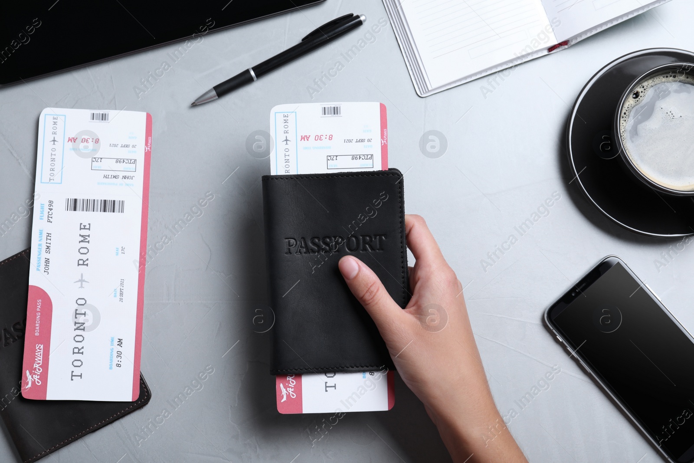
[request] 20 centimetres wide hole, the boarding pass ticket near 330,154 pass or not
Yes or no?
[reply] Yes.
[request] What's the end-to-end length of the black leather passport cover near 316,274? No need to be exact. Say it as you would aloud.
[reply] Thirteen centimetres.
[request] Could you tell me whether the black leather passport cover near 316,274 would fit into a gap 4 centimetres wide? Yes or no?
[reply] No.
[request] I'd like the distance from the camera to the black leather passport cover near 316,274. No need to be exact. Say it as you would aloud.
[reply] Thirty-two centimetres.
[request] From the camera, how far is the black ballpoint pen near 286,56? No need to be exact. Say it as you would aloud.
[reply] Thirty-eight centimetres.
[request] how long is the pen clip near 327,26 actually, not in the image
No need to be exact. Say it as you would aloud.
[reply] Four centimetres.
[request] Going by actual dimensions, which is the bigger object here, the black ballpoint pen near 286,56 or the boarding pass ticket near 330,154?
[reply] The boarding pass ticket.
